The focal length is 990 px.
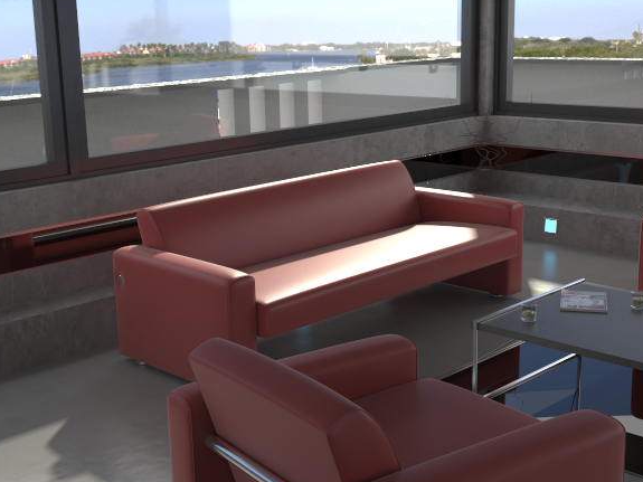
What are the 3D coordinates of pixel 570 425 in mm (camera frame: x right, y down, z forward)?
(765, 567, 3079)

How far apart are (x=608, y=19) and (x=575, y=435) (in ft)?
19.4

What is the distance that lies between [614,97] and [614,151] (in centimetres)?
47

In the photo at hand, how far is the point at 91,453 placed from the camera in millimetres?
4483

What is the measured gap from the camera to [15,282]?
19.0 ft

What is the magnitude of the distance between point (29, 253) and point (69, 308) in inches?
17.1

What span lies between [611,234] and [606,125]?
929 mm

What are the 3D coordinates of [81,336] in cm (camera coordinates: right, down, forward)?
(-143, 56, 582)

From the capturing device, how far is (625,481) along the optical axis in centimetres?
416

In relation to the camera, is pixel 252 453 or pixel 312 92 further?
pixel 312 92

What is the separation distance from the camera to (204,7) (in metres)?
6.72

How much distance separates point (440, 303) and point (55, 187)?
2.63 m

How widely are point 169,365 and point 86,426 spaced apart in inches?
26.6

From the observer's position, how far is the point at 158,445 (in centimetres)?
456

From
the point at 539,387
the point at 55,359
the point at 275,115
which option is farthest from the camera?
the point at 275,115

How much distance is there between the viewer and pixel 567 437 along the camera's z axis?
9.88ft

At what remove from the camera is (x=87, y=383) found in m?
5.35

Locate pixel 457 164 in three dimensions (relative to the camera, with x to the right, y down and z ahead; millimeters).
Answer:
(1193, -666, 8785)

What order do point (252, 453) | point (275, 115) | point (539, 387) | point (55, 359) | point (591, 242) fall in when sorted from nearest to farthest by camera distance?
point (252, 453), point (539, 387), point (55, 359), point (275, 115), point (591, 242)

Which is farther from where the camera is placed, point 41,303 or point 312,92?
point 312,92

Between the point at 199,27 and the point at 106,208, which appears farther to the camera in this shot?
the point at 199,27

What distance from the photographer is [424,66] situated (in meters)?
8.49

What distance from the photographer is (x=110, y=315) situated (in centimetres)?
595
